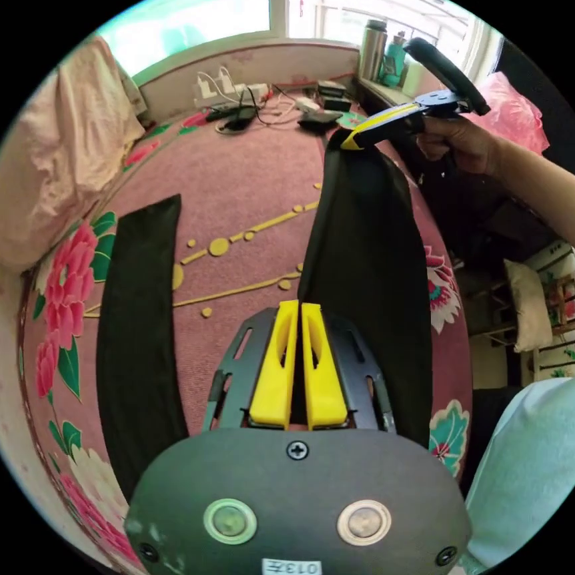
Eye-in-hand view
Find the pink flowered bed sheet. Give the pixel, then the depth in m. Answer: (x=244, y=180), 0.374 m
Estimate the distance from the camera to pixel (x=285, y=258). Answer: 0.307 m
